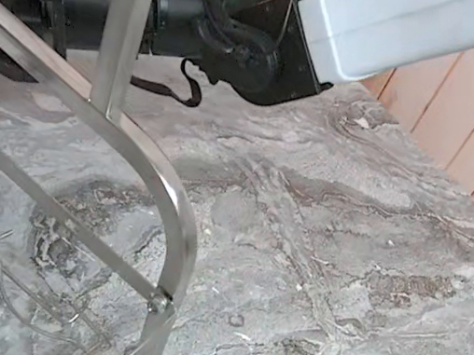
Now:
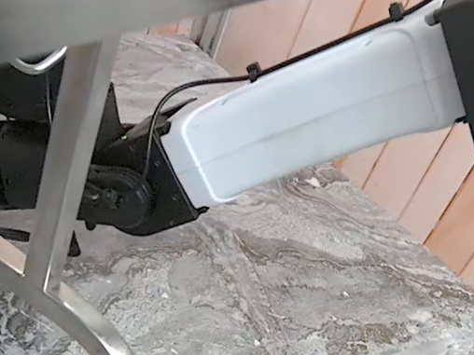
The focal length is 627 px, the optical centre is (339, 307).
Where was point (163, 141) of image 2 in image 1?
moved
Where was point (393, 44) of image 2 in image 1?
moved
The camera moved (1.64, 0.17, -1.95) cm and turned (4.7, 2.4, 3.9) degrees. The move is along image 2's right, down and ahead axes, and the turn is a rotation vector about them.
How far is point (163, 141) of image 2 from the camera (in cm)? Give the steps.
Match in image 1: it moved, so can't triangulate
Depth by eye ~ 37.5 cm
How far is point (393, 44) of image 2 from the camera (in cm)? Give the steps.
Match in image 1: it moved, so can't triangulate
Depth by eye ~ 31.7 cm
